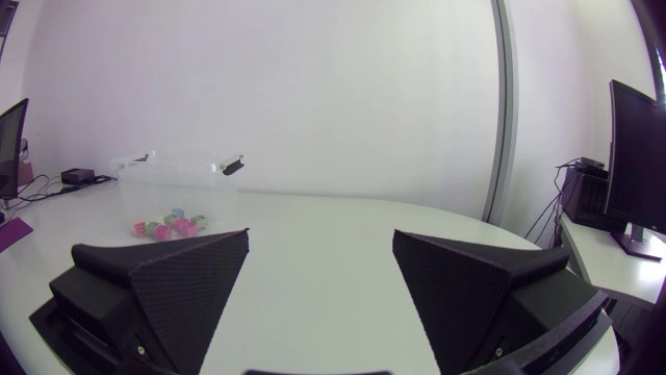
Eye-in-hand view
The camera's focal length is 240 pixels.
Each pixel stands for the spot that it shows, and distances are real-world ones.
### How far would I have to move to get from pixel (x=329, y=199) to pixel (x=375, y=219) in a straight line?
Roughly 0.196 metres.

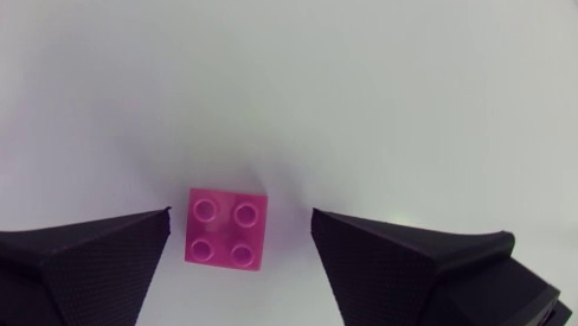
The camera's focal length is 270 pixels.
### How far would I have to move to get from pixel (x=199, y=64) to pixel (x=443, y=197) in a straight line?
Roughly 0.148 metres.

